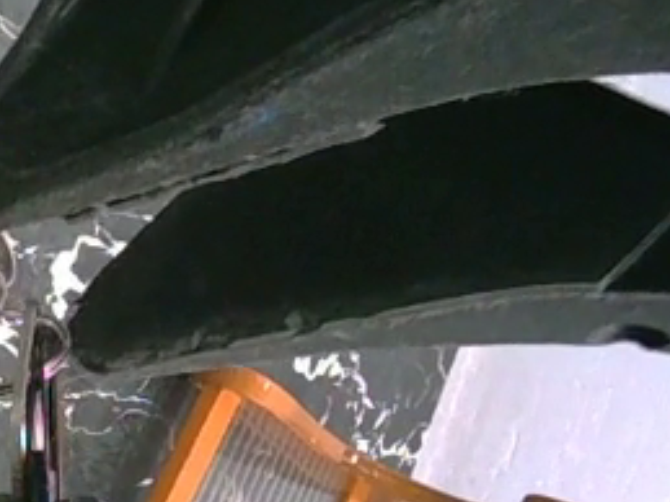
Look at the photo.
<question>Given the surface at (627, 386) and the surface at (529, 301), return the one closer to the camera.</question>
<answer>the surface at (529, 301)</answer>
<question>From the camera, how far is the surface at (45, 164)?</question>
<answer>13.1 centimeters</answer>
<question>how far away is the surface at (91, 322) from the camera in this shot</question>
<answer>16.9 centimeters</answer>
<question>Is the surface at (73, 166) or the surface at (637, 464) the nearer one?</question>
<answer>the surface at (73, 166)</answer>
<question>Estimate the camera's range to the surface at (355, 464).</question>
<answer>50.9 centimeters</answer>
